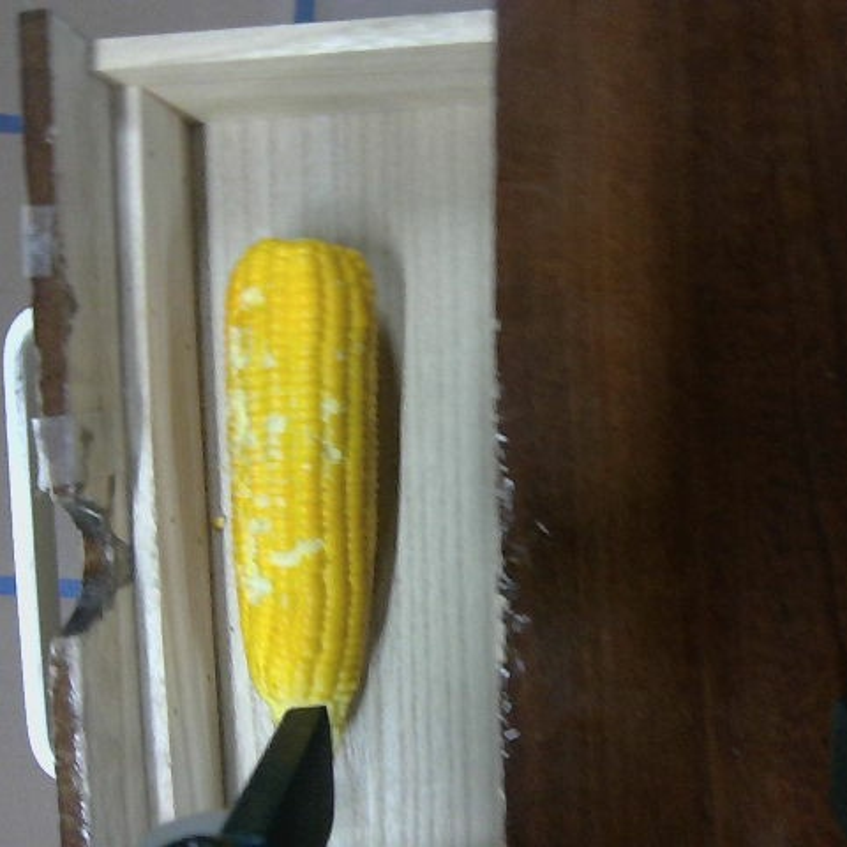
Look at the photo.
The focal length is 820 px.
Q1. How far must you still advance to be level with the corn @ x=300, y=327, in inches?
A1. Still 4.3 in.

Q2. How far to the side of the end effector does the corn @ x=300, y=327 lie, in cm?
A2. 8.1 cm to the left, more or less.

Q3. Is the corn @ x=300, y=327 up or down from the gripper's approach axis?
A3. The gripper should go up.

